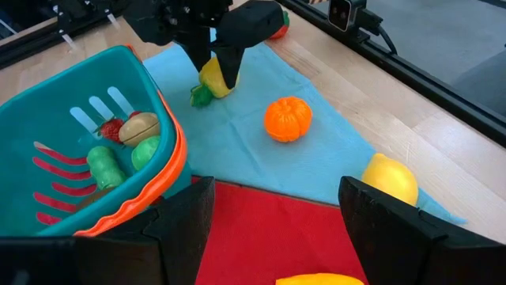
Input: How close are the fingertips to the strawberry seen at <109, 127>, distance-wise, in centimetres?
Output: 30.3 centimetres
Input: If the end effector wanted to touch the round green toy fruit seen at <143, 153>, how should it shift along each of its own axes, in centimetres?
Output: left by 12.6 centimetres, down by 4.2 centimetres, forward by 14.8 centimetres
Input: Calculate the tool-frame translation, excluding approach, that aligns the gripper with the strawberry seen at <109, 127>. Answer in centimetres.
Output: left by 20.2 centimetres, down by 3.6 centimetres
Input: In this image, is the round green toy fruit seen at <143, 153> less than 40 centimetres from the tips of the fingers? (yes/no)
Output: yes
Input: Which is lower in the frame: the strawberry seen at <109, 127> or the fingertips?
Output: the fingertips
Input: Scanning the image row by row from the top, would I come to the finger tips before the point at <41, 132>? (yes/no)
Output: no
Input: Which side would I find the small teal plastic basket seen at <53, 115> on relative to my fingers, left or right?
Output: left
